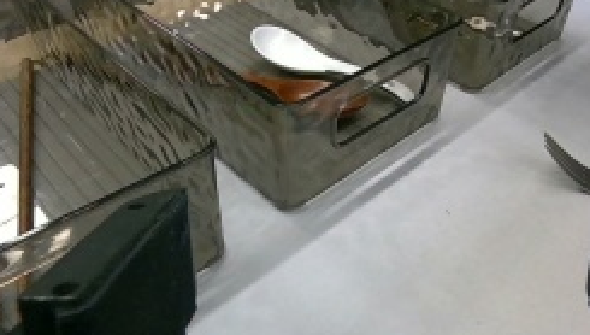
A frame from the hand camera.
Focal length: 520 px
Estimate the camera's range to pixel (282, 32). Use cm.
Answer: Roughly 41.9 cm
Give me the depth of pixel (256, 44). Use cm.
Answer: Roughly 40.4 cm
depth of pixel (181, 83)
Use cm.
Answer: Roughly 33.1 cm
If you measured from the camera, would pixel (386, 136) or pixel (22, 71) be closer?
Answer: Pixel (386, 136)
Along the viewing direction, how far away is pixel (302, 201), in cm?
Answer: Roughly 30.9 cm
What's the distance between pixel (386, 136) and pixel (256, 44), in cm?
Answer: Roughly 13.4 cm
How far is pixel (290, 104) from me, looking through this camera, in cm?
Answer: Roughly 25.7 cm
